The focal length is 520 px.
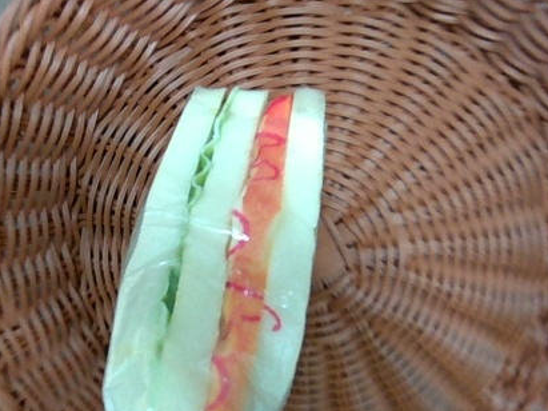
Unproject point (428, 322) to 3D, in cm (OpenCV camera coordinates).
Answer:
(6.8, 5.2, 23.0)

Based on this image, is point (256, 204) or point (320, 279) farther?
point (320, 279)

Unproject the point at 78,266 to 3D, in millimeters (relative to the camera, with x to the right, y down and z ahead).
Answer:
(-94, 29, 240)

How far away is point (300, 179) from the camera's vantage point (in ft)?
0.551

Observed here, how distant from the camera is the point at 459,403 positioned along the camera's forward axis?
23.5 cm

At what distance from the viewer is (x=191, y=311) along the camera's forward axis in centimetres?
13.8

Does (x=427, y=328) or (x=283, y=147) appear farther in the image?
(x=427, y=328)

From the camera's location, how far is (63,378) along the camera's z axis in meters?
0.223

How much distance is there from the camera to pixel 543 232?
0.227 meters

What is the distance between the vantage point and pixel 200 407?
0.407 feet

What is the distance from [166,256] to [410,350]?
0.136 metres

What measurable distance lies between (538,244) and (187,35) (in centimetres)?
17.4

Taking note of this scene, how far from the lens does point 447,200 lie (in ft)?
0.737

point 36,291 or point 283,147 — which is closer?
point 283,147

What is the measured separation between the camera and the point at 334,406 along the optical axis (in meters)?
0.239

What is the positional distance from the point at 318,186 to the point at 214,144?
0.037m

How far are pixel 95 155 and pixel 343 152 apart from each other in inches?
4.40

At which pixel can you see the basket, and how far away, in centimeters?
(474, 190), 22.4 centimeters
